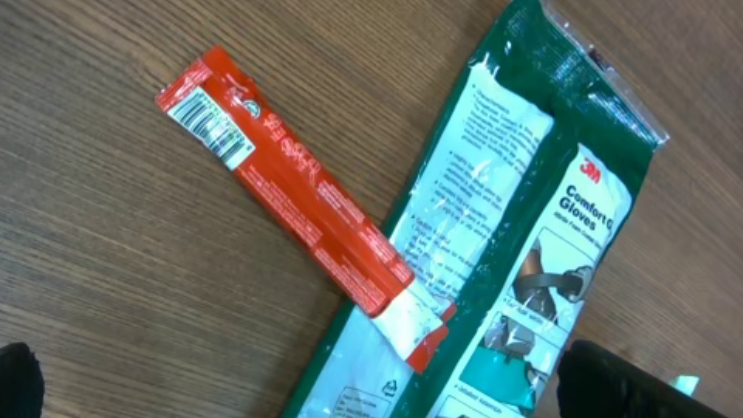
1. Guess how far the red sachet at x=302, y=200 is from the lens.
0.201 m
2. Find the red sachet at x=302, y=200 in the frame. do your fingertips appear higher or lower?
Lower
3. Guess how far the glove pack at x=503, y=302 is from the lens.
0.239 m
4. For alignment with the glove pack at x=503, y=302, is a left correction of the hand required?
No
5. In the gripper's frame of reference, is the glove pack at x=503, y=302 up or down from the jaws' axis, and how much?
Down by 0.080 m
